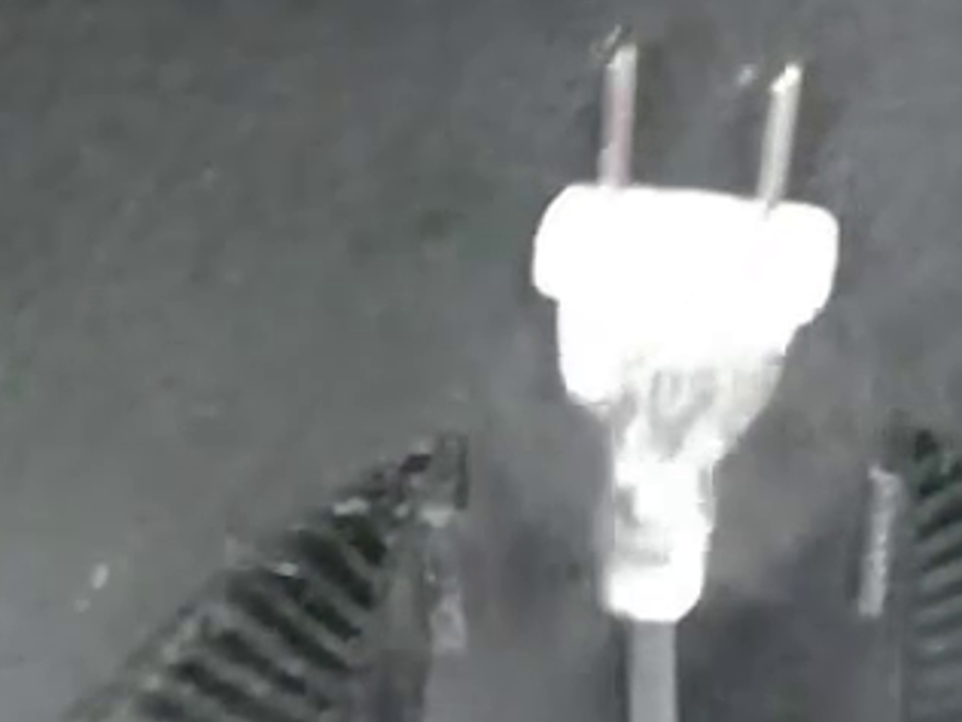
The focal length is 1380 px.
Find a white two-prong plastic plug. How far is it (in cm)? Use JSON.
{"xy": [686, 290], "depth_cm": 12.6}
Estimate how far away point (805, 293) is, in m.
0.127
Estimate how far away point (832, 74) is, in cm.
12.1
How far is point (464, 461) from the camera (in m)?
0.131
